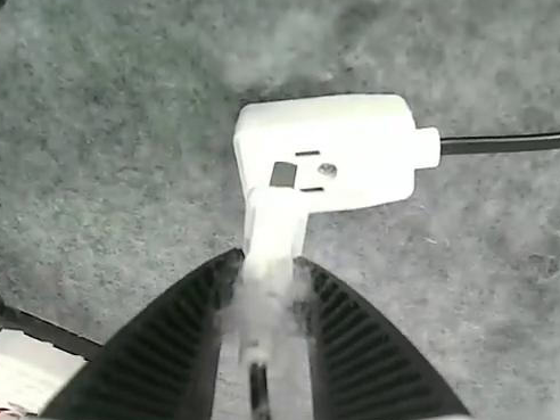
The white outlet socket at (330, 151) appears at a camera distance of 137 millimeters.
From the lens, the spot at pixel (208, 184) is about 175 millimeters away.
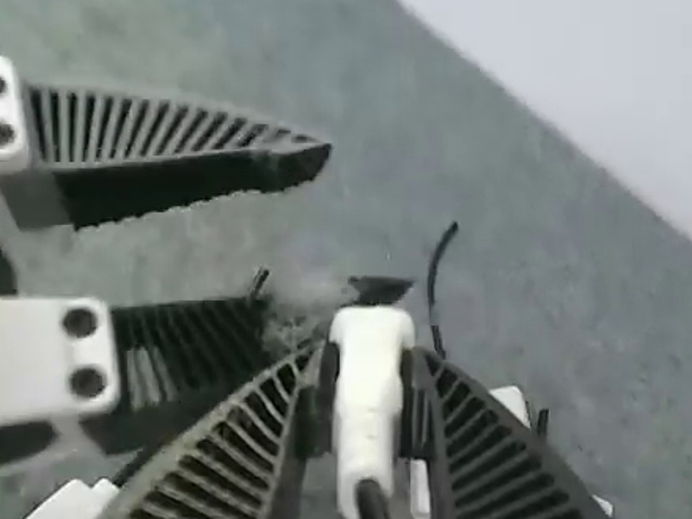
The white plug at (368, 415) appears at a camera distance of 117 millimeters.
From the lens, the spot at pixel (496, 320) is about 414 millimeters away.
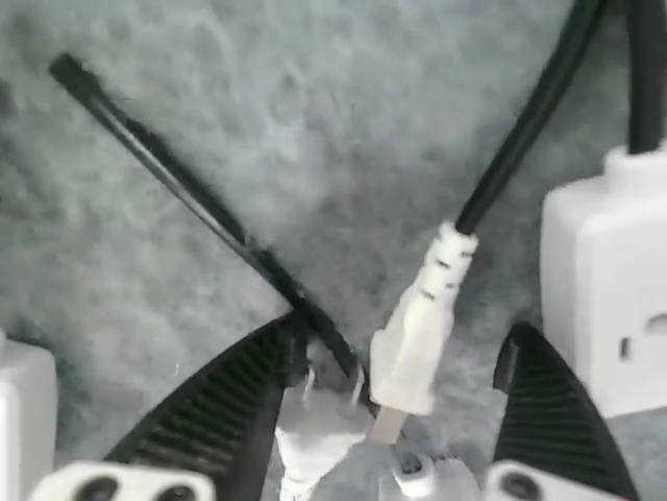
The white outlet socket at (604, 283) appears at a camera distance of 102 millimeters.
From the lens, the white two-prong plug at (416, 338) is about 110 millimeters away.
